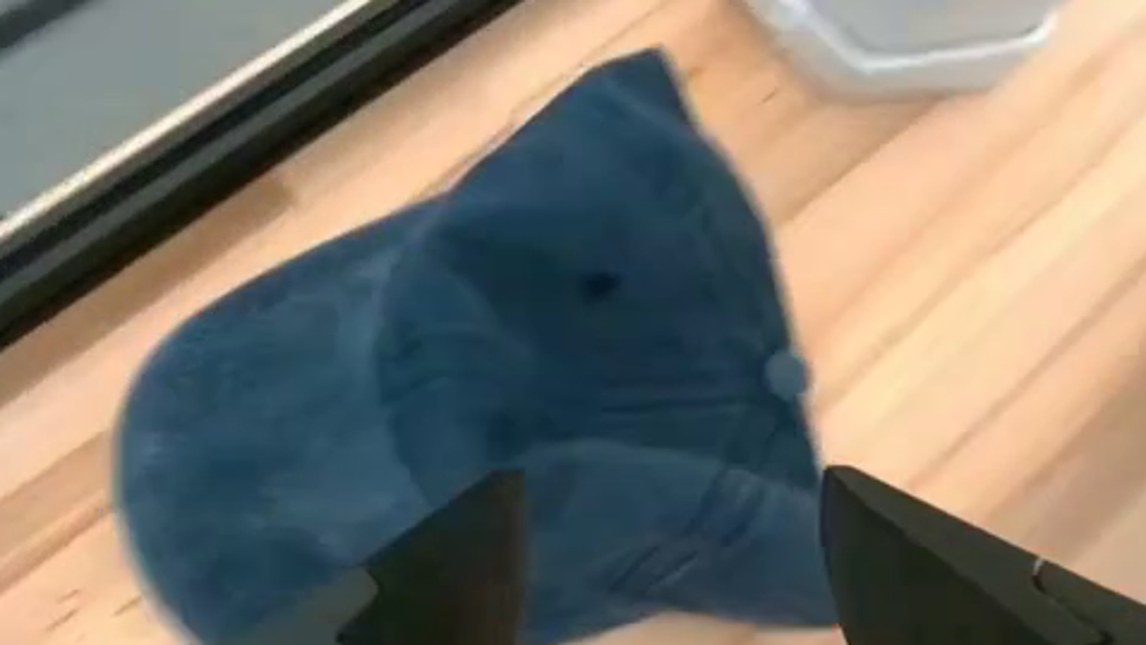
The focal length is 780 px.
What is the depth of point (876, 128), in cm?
29.0
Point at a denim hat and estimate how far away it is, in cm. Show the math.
Position in the image: (535, 329)
Edges: (126, 410), (790, 332)
Size in pixels = sqrt((790 - 126)**2 + (410 - 332)**2) = 669 px
Actual size ~ 19.5 cm
Depth = focal length * actual size / size in pixels = 780 * 19.5 / 669 = 22.7 cm
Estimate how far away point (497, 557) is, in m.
0.09
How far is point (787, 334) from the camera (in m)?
0.25
